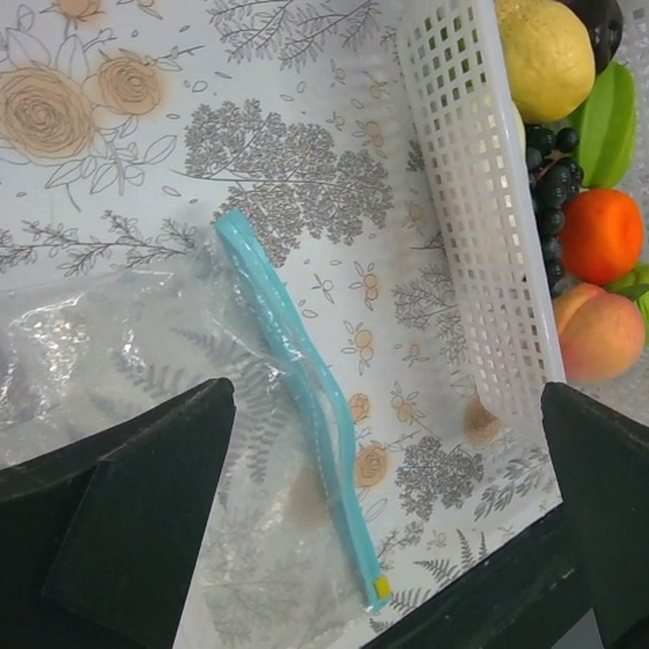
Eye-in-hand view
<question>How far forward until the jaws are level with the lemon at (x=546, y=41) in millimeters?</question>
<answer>263</answer>
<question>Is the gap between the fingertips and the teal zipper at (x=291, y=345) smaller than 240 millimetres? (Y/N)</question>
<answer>Y</answer>
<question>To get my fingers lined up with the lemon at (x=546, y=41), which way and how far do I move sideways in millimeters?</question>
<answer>right 96</answer>
